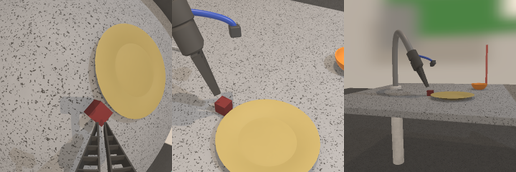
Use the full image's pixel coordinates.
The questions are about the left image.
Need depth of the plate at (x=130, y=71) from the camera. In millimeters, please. Roughly 207 millimeters
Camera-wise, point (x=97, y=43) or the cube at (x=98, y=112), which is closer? The cube at (x=98, y=112)
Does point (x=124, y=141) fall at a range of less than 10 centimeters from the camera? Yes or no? No
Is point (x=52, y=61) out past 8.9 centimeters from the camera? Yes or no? Yes
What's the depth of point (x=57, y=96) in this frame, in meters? Roughly 0.17 meters
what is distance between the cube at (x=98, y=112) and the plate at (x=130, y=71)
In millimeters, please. Roughly 124 millimeters
